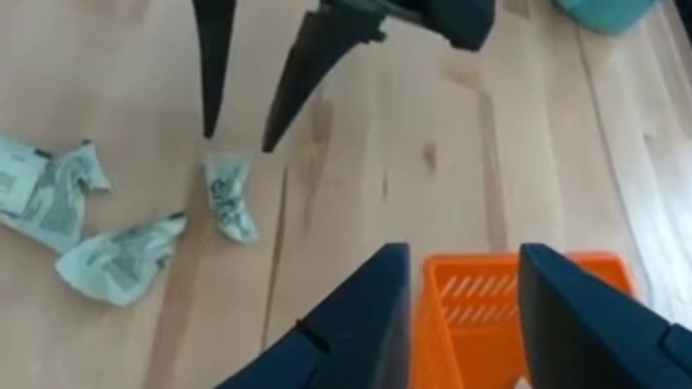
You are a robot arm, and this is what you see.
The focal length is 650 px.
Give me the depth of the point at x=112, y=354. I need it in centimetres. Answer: It's roughly 26.7 cm from the lens.
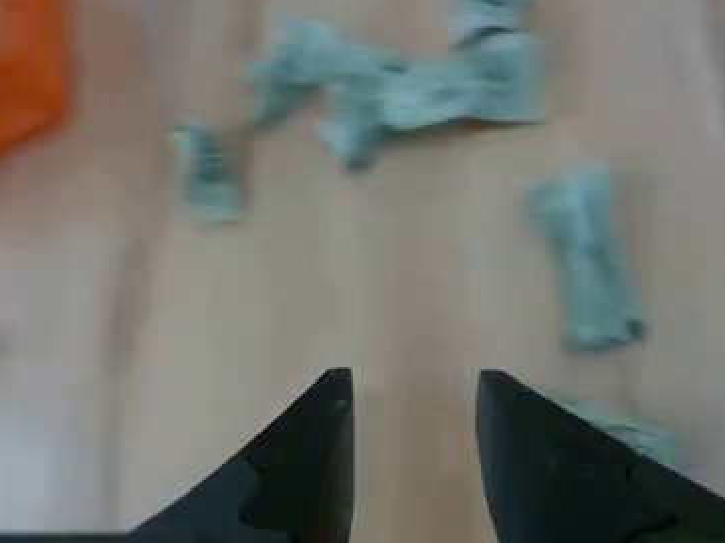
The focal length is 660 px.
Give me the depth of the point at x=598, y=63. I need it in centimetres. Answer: It's roughly 23.7 cm from the lens.
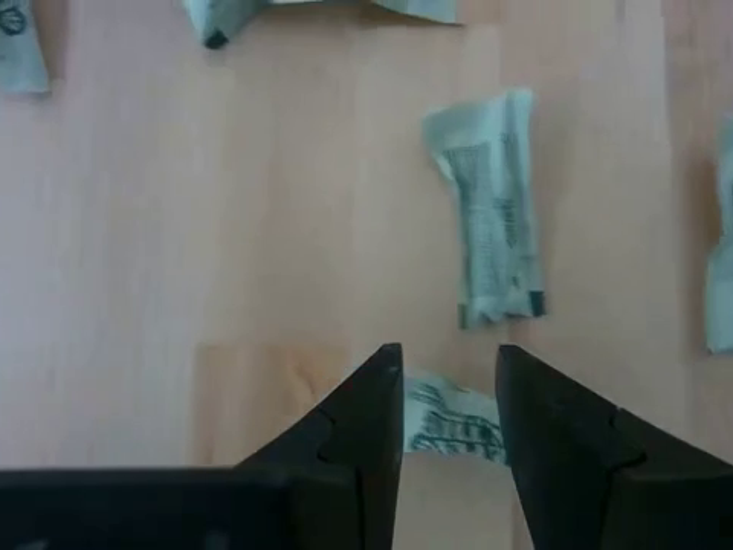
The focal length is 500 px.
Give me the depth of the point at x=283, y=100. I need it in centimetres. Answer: It's roughly 14.5 cm from the lens.
